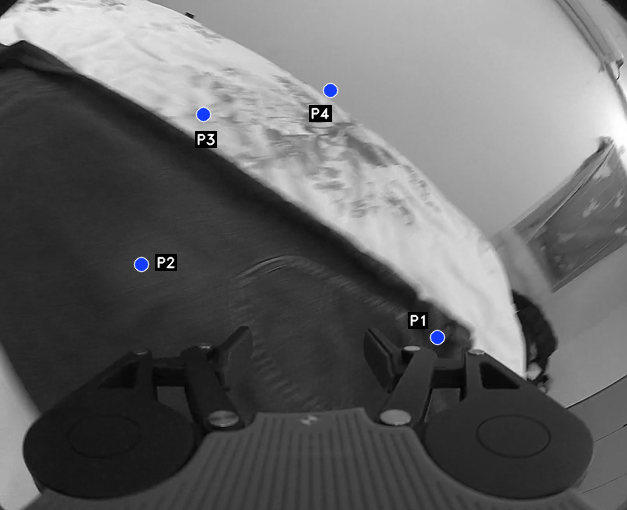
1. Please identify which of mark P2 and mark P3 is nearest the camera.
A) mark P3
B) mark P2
B)
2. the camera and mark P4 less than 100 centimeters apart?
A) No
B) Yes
A)
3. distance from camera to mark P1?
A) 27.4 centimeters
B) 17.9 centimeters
A)
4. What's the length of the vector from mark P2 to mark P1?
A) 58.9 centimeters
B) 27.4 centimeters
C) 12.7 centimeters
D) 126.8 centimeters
B)
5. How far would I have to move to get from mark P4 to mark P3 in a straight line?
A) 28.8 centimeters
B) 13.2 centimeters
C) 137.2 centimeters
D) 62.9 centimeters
C)
